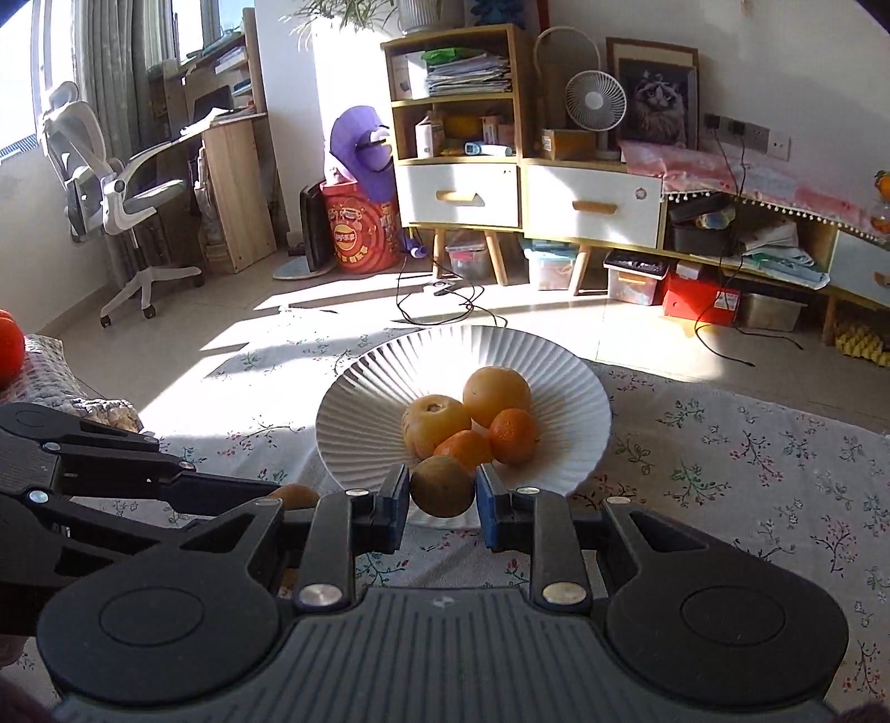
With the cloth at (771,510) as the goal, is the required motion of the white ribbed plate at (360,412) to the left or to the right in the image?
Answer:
Right.
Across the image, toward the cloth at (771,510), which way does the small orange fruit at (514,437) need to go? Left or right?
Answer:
Right.
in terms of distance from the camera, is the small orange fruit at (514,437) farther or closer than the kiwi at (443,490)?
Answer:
Farther.
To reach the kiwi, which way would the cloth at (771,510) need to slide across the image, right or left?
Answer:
Left.
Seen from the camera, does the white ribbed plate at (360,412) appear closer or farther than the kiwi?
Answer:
Farther.
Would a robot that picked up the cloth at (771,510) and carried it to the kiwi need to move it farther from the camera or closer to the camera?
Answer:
Closer.
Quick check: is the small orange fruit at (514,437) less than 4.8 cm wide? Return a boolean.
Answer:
True
